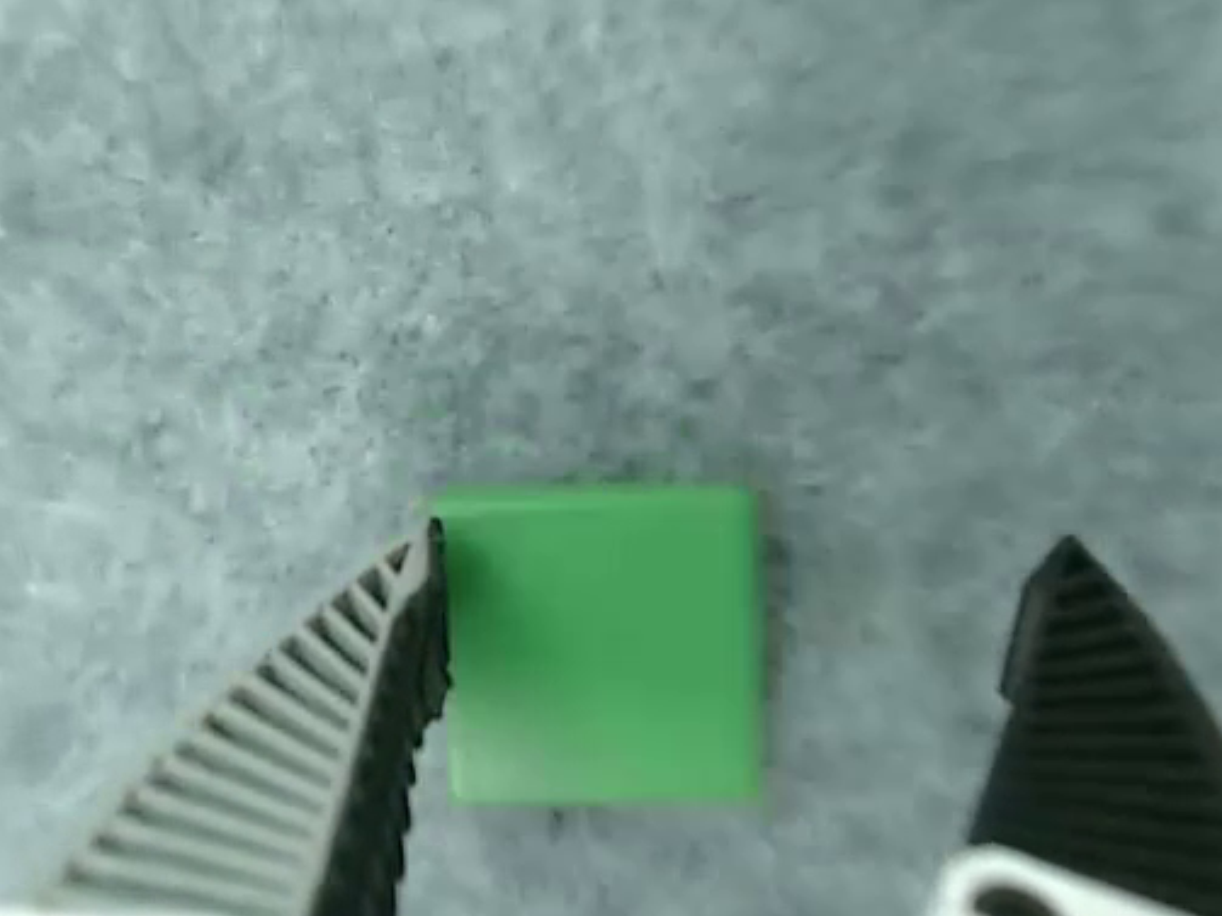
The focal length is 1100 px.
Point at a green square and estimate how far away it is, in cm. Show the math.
Location: (601, 645)
Edges: (604, 487), (608, 803)
Size in pixels = √((608 − 604)² + (803 − 487)²) = 316 px
Actual size ≈ 3.6 cm
Depth = focal length × actual size / size in pixels = 1100 × 3.6 / 316 = 12.5 cm
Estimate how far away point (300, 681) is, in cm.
9.9
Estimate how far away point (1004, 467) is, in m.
0.128
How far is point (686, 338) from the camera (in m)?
0.127
